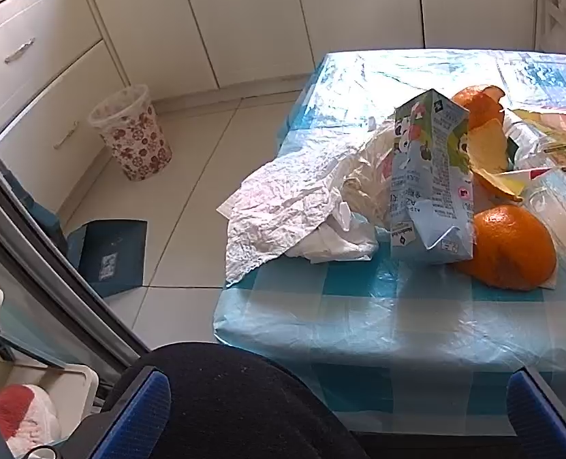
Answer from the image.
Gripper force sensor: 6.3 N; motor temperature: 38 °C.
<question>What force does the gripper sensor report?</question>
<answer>The gripper force sensor reports 6.3 N.</answer>
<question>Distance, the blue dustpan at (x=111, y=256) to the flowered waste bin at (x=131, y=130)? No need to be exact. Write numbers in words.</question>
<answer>Thirty-eight centimetres.</answer>
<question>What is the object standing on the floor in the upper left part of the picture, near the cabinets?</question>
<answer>It is a waste bin with a floral pattern.</answer>
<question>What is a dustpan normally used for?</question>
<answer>Collecting swept-up dust and debris.</answer>
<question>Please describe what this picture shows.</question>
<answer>The picture shows a surface with a shiny blue and white covering that holds crumpled paper, a carton, an orange fruit, peel and other litter, with a tiled floor and pale cabinets beyond it.</answer>
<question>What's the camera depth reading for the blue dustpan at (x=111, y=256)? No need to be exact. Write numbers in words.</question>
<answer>One hundred six centimetres.</answer>
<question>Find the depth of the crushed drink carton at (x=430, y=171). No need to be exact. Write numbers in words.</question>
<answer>Twenty-seven centimetres.</answer>
